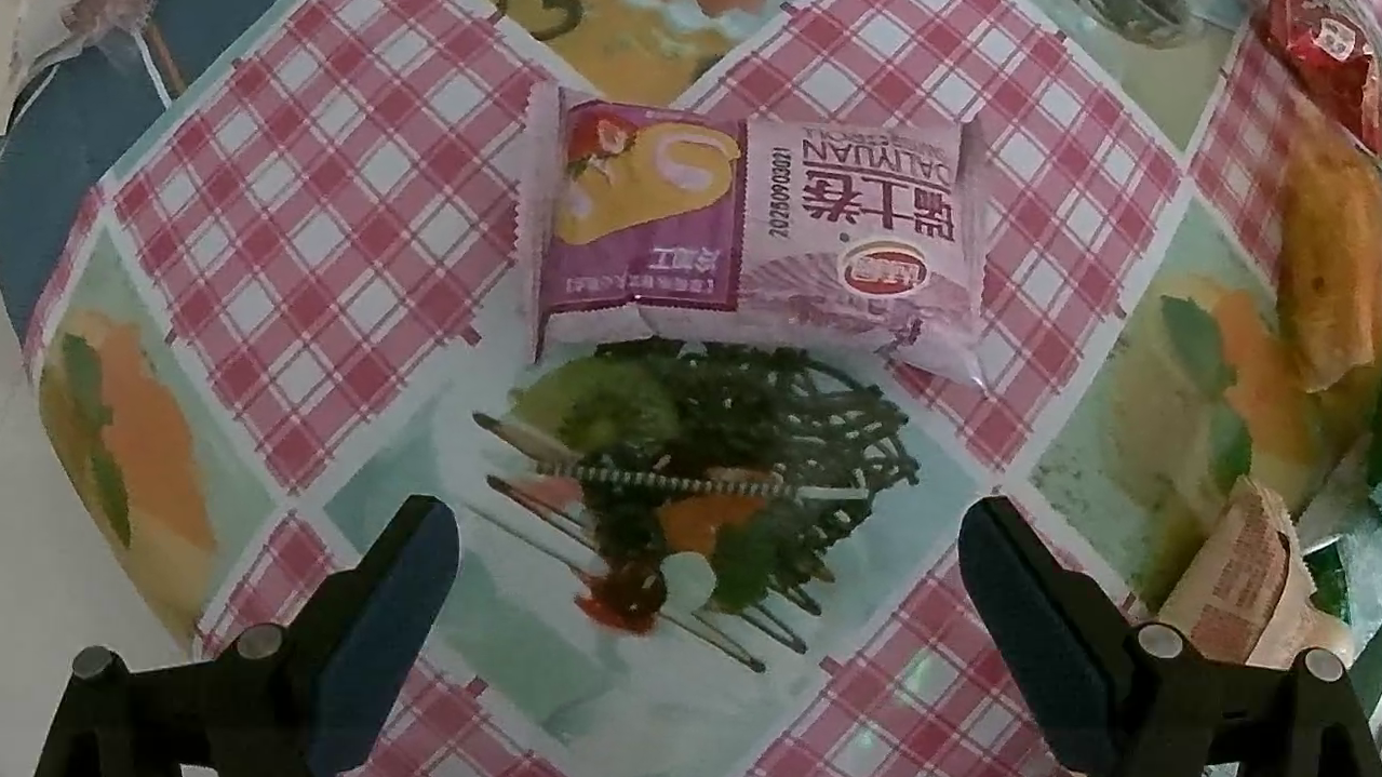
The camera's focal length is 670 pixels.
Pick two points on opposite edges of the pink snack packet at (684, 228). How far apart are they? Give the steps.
Real span ~ 9.9 cm
Edge pixels: (517, 218), (980, 246)
Span in pixels = sqrt((980 - 517)**2 + (246 - 218)**2) = 464 px
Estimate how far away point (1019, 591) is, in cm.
8.4
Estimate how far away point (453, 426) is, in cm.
14.4
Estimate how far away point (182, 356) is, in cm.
14.0
